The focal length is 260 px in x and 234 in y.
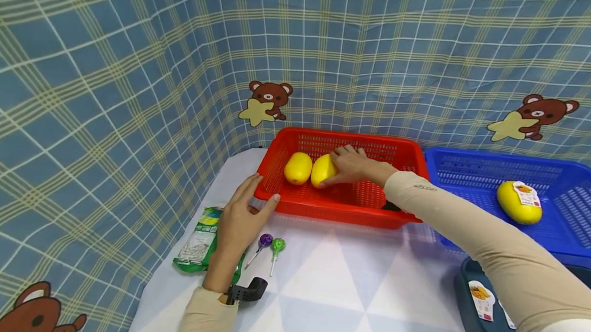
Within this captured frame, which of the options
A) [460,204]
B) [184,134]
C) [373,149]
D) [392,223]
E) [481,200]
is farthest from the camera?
[373,149]

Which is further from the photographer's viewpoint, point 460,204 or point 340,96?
point 340,96

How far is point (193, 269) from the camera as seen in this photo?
0.458 metres

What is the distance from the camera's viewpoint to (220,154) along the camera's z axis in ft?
2.126

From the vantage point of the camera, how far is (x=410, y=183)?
1.336 feet

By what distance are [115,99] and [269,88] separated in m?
0.367

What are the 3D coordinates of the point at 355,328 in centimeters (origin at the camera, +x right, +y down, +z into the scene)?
(9.6, 29.2, 40.0)

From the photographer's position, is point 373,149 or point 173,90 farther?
point 373,149

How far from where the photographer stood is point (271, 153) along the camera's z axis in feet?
1.954

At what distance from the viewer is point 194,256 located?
478 mm

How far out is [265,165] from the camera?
56.7cm

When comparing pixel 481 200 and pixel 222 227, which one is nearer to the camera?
pixel 222 227

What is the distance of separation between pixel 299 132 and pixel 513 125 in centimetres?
51.7

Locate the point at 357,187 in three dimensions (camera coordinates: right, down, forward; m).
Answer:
(0.155, 0.059, 0.632)

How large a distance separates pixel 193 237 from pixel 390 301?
1.281 ft

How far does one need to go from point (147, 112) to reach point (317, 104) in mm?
399

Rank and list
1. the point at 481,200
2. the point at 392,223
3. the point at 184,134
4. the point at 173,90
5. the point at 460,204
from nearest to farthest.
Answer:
the point at 460,204, the point at 173,90, the point at 184,134, the point at 392,223, the point at 481,200

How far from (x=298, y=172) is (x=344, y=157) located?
4.64 inches

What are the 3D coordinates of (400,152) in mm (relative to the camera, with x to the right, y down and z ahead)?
(259, -37, 625)

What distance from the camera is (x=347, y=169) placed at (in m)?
0.539

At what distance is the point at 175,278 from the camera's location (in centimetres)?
46.3

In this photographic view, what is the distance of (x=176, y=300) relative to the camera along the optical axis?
441 millimetres

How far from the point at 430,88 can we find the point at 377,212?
0.357m
